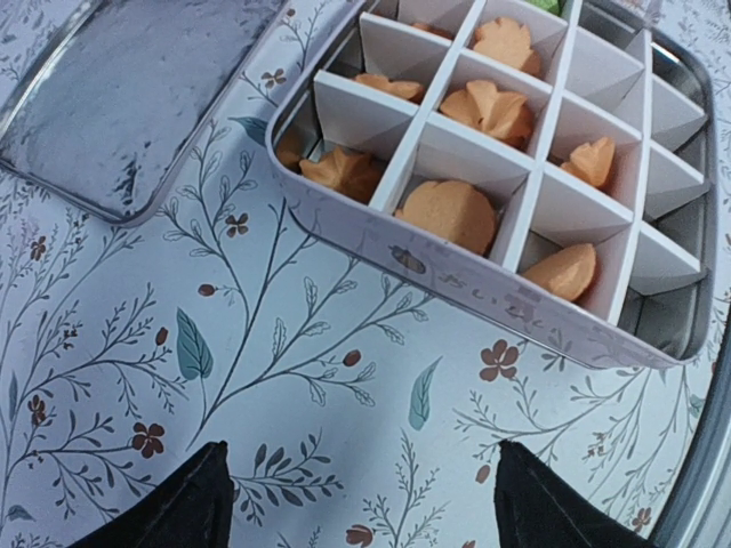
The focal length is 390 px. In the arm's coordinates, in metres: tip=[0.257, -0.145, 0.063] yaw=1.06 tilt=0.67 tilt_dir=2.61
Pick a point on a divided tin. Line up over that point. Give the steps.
Divided tin: at (615, 80)
Going straight down, the gripper lands at: (361, 426)
Offset right in the picture: about 0.131 m
Offset up in the picture: about 0.159 m
Picture right, in the arm's axes = (cos(yaw), sin(yaw)) = (cos(1.06), sin(1.06)) = (0.489, 0.872)
Picture up, in the arm's axes = (-sin(yaw), cos(yaw)) = (-0.872, 0.489)
Move = offset right * picture right + offset up * picture up = 0.131 * (0.489, 0.872) + 0.159 * (-0.872, 0.489) = (-0.075, 0.192) m
Target = tip + move = (0.257, -0.145) + (-0.075, 0.192) = (0.182, 0.047) m
Length of the move = sqrt((-0.075)^2 + 0.192^2) = 0.206 m
Lined up to begin with (within 0.02 m)? 0.206 >= 0.02, so no
